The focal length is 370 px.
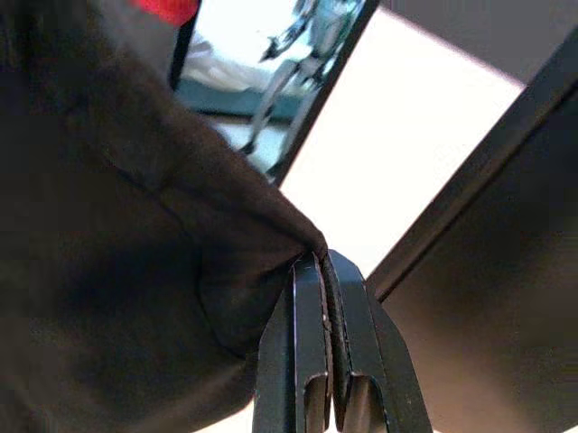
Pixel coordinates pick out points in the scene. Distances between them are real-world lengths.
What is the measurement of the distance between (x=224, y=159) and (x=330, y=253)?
0.123 ft

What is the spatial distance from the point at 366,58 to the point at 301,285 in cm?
76.2

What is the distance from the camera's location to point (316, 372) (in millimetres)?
67

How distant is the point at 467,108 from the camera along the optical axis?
654 mm

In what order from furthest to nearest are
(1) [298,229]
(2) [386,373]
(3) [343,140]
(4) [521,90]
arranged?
(3) [343,140] > (4) [521,90] > (1) [298,229] > (2) [386,373]

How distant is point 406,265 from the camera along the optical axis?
0.829 metres

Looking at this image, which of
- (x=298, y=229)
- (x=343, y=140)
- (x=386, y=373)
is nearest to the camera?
(x=386, y=373)

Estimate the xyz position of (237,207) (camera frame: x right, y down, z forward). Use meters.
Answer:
(-0.014, -0.001, 0.099)

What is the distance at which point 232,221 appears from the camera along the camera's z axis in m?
0.102

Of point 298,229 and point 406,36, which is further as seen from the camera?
point 406,36

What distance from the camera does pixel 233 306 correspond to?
0.108m

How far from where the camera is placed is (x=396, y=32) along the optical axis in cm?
70.0

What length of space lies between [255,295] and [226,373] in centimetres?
2.6

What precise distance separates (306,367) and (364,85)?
774mm

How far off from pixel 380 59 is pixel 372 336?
759mm

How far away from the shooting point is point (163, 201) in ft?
0.361

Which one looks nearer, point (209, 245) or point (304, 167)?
point (209, 245)

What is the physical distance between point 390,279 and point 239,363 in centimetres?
79.8

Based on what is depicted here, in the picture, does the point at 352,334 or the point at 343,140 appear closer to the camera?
the point at 352,334

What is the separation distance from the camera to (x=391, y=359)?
0.227 ft

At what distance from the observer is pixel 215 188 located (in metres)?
0.099

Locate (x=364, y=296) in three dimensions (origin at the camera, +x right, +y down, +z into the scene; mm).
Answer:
(17, 19, 80)

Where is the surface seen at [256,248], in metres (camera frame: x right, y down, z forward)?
(-0.009, 0.010, 0.102)
